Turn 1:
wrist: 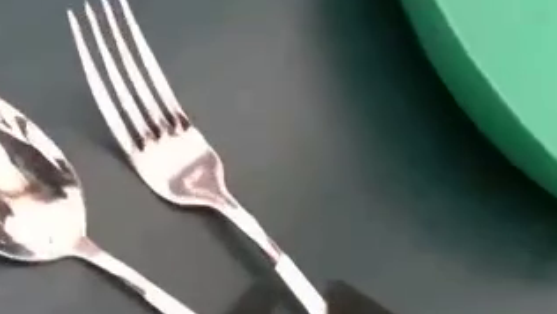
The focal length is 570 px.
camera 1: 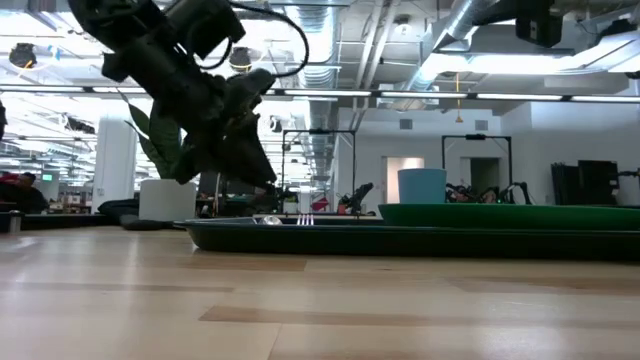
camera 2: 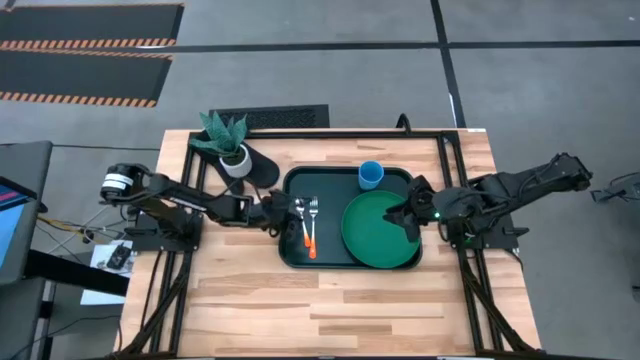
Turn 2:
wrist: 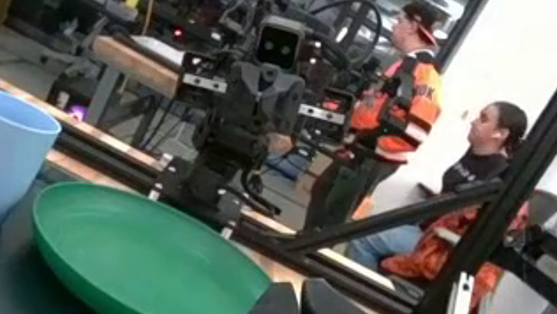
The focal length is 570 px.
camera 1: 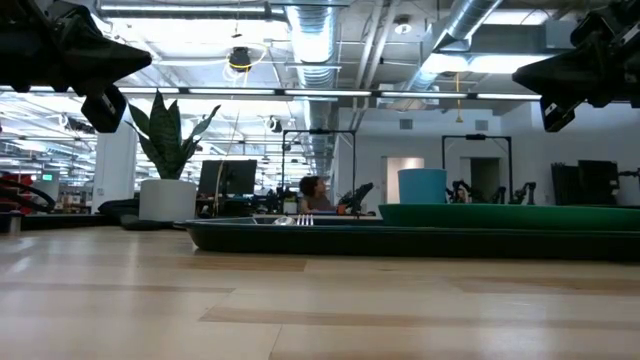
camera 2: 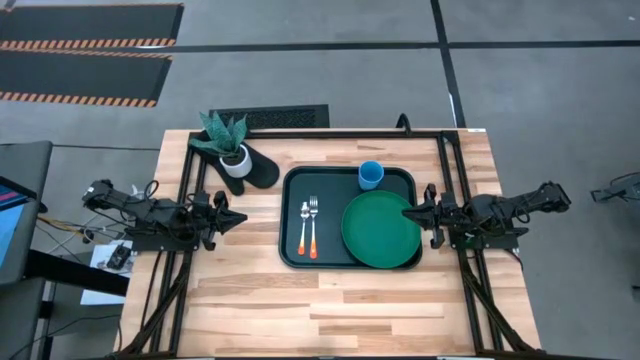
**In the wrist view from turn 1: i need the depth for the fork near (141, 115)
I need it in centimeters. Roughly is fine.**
It's 18 centimetres away.

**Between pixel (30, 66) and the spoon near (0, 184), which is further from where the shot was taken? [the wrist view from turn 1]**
Pixel (30, 66) is the farther one.

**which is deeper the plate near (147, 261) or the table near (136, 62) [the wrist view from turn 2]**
Looks like the table.

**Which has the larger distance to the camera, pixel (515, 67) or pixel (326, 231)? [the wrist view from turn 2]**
The more distant is pixel (515, 67).

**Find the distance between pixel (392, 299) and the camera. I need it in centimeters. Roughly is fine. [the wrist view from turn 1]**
About 20 centimetres from the camera.

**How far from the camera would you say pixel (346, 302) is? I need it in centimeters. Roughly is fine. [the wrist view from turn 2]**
Roughly 9 centimetres.

